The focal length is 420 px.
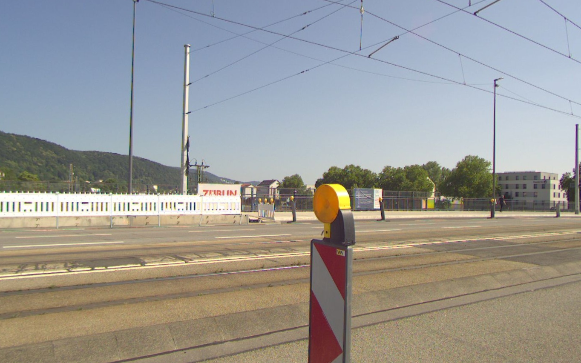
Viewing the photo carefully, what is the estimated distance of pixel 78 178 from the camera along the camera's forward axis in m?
24.5

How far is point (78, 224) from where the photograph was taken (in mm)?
16746

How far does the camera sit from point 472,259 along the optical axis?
828cm

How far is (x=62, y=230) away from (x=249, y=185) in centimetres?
1827

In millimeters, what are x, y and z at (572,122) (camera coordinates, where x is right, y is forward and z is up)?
(31614, 50846, 6412)

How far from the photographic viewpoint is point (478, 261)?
26.5 ft

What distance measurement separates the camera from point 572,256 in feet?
30.1

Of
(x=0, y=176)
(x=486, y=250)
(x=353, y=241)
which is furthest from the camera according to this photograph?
(x=0, y=176)

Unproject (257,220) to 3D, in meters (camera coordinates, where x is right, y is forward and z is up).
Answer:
(-1.78, 21.86, -1.96)

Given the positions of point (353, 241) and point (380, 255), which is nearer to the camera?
point (380, 255)

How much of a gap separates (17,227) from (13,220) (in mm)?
798

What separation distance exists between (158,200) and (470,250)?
45.5 feet

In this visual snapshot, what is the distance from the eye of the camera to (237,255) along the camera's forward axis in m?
7.76

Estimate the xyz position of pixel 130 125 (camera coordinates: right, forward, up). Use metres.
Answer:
(-8.67, 21.92, 2.89)

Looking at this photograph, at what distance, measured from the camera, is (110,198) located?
17889mm

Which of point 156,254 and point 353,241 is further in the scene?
point 353,241

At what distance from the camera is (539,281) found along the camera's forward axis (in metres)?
7.27

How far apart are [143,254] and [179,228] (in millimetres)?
8320

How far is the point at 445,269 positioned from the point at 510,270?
1.33 metres

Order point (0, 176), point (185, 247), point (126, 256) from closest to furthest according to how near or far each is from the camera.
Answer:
point (126, 256) < point (185, 247) < point (0, 176)

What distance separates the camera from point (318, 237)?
38.0 ft

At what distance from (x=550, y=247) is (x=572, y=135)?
48187 millimetres

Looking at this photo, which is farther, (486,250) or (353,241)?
(353,241)
